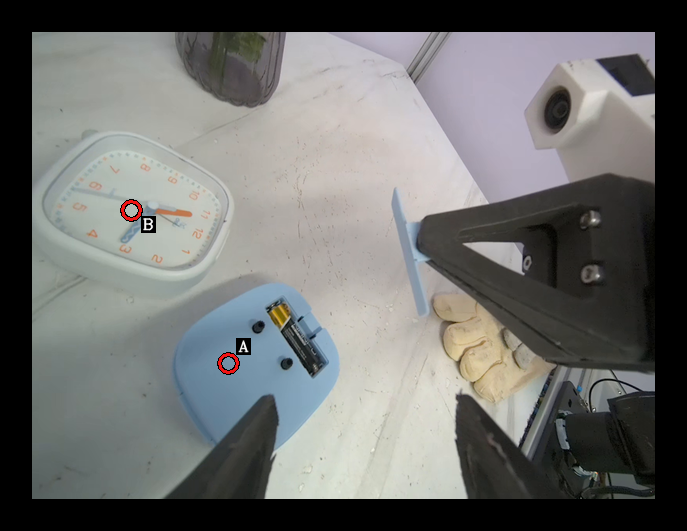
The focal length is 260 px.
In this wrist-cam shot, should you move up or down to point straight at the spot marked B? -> Go up to aim at the spot marked B.
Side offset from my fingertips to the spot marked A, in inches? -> Should be 3.3 in to the left.
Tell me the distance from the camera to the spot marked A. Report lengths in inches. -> About 6.2 in from the camera.
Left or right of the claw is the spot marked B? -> Left, no doubt.
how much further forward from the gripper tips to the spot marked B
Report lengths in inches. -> Around 4.0 in forward.
